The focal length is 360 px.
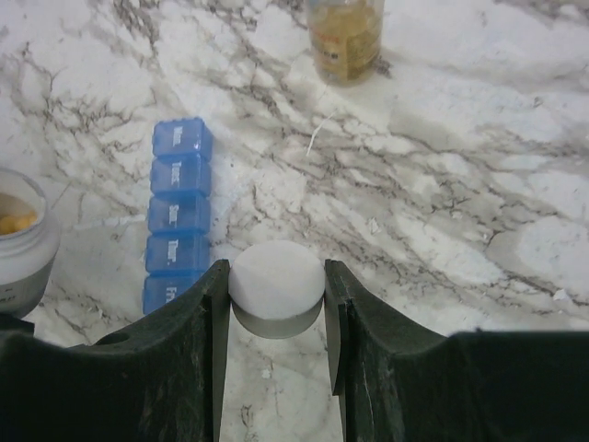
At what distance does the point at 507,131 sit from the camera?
25.1cm

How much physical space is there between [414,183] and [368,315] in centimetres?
18.5

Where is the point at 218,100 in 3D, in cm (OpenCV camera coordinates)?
(-6.3, -9.9, 29.3)

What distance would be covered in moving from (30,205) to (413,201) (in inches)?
8.60

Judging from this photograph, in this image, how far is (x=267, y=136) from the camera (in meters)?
0.28

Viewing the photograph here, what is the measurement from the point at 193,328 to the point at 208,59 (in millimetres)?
279

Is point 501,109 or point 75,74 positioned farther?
point 75,74

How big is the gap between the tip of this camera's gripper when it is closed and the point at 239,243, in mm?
119

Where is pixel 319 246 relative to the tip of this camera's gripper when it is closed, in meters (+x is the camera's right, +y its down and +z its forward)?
(0.023, -0.002, 0.105)

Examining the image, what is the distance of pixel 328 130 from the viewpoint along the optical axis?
272 mm

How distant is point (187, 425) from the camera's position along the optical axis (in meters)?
0.07

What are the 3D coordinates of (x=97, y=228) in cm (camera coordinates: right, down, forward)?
(-15.8, 0.5, 28.5)

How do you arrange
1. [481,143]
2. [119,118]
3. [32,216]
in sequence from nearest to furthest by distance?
[32,216] → [481,143] → [119,118]

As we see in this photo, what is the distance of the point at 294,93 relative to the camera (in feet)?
0.93

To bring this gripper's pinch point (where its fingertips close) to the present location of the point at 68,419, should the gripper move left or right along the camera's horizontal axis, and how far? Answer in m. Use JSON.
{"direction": "left", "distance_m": 0.019}

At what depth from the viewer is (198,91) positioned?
0.978 ft

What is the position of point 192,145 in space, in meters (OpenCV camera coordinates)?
(-0.074, -0.055, 0.260)

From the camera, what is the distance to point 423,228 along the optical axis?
0.805ft

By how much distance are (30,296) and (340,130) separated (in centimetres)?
21.6

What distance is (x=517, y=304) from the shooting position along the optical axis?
0.741ft

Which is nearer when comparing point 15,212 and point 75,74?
point 15,212

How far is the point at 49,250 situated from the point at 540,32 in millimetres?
343

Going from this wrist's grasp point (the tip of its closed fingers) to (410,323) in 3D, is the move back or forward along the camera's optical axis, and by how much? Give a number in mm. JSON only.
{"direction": "back", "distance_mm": 66}

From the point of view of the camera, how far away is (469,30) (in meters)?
0.27

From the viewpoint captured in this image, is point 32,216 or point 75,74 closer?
point 32,216

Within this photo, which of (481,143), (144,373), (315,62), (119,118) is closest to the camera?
(144,373)

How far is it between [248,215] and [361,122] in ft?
0.35
